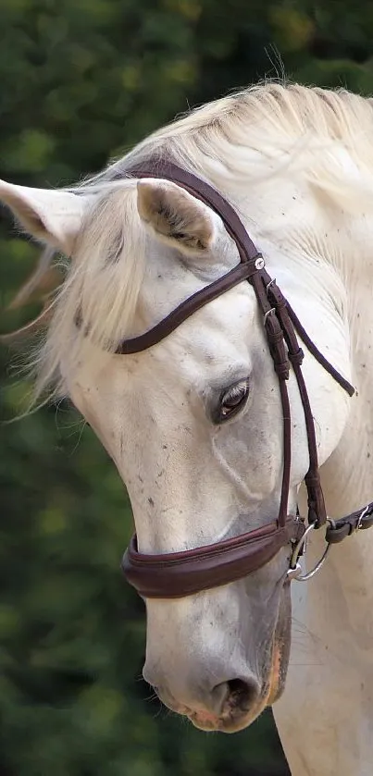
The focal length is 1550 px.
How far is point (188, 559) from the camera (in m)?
1.652
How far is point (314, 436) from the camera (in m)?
1.740
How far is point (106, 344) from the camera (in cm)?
169.0
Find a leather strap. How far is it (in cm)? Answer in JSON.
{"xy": [205, 561], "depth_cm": 165.7}
